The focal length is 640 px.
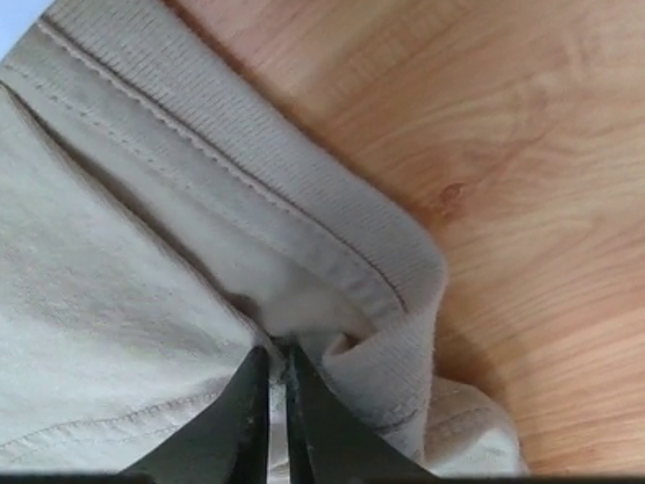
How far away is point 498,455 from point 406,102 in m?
0.091

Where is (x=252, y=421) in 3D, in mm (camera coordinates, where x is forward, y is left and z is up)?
(98, 11, -28)

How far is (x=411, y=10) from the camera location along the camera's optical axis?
0.088 metres

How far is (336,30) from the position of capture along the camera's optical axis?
0.300ft

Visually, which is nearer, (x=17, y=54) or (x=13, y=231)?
(x=17, y=54)

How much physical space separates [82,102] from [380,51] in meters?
0.047

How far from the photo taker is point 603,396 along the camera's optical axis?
0.145 m

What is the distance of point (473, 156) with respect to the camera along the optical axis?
0.104m

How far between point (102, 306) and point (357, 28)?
0.264 feet

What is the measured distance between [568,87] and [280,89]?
0.042 meters

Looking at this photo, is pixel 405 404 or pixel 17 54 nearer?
pixel 17 54

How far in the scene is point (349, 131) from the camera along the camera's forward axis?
0.103 meters

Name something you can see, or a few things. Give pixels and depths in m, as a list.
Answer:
- ribbed collar [257,215]: 0.113 m

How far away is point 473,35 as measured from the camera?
0.295 ft

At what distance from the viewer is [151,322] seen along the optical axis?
13.5cm

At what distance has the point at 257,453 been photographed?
9.4 cm

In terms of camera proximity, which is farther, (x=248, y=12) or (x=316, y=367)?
(x=316, y=367)

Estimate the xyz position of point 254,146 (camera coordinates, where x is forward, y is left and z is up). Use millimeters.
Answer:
(105, 11, 16)
